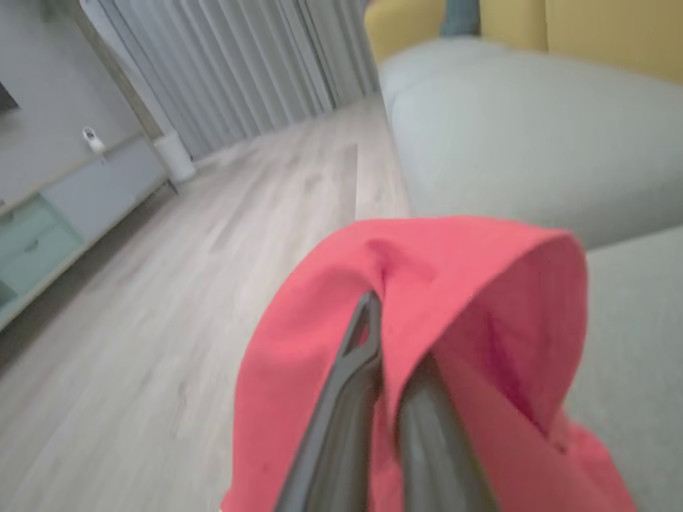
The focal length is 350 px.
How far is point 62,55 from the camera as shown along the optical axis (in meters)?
2.596

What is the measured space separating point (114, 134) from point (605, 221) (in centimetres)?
334.1

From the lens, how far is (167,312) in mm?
1372

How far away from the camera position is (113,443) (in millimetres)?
928

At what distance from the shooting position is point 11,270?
5.249 ft

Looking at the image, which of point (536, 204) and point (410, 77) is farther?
point (410, 77)

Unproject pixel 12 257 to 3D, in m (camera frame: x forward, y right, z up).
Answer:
(1.620, -1.435, -0.009)

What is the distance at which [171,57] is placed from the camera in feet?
10.969

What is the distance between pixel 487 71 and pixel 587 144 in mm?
695

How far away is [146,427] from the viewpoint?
0.929m

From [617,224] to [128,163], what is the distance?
270.7 cm

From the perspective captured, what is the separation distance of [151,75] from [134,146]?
1347mm

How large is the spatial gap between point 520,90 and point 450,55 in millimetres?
879

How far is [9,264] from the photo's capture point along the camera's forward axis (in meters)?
1.602

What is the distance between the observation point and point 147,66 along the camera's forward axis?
3.393 meters

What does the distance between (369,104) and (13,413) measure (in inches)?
113.85

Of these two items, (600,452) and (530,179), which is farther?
(530,179)

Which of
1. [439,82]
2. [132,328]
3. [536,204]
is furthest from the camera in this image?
[132,328]

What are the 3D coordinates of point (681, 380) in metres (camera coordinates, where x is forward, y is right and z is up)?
(0.194, 0.222, -0.081)

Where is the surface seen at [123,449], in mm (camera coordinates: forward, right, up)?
(893, -547, -488)

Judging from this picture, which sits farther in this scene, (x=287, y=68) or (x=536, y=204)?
(x=287, y=68)

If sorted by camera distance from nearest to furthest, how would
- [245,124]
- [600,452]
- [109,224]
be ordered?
[600,452], [109,224], [245,124]

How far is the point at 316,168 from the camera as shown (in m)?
2.090
